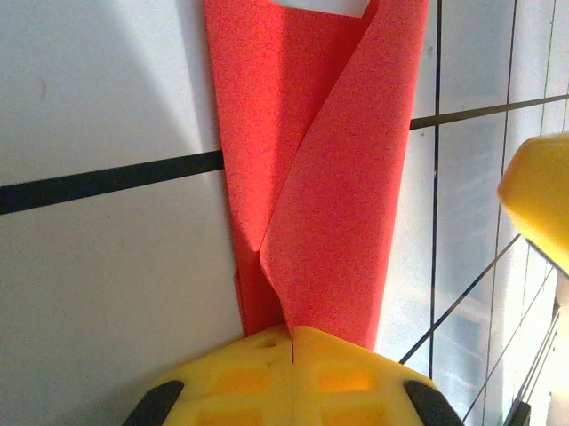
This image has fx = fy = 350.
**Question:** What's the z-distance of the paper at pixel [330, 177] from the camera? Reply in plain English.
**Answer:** That's 9.2 cm.

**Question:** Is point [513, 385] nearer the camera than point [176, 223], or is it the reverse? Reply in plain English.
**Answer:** Point [176, 223] is nearer.

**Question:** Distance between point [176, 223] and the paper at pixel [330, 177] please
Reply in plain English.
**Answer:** Straight line: 4.2 cm.

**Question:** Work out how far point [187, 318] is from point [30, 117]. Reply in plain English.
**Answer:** It's about 4.6 cm.

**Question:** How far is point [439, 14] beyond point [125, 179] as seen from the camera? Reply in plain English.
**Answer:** That's about 7.2 cm.

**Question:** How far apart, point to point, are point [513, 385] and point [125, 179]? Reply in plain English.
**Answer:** That's roughly 42.1 cm.

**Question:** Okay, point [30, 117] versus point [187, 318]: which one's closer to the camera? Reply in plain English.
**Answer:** It's point [30, 117].

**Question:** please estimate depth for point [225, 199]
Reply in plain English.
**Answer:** The camera is 7.7 cm from point [225, 199].

